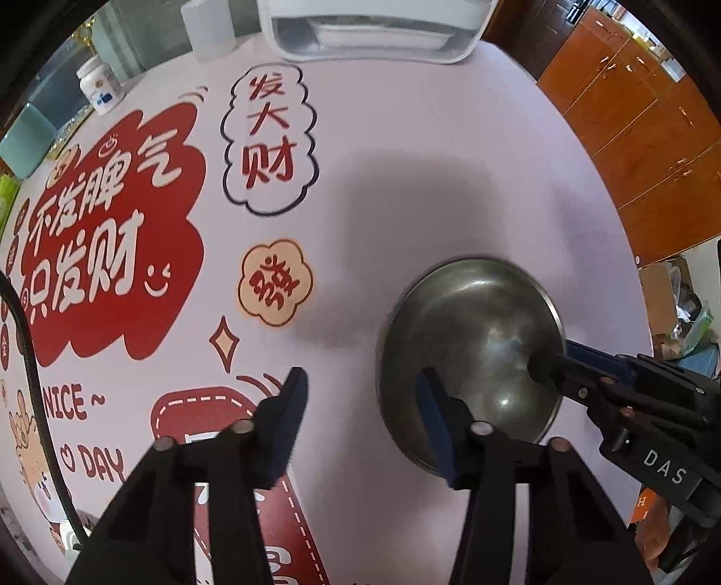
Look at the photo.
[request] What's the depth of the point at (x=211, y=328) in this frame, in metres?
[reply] 0.162 m.
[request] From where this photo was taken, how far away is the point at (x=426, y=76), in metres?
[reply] 0.232 m.
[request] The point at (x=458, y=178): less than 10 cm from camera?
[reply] No.
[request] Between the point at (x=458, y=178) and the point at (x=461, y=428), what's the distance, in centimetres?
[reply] 19.8 cm.
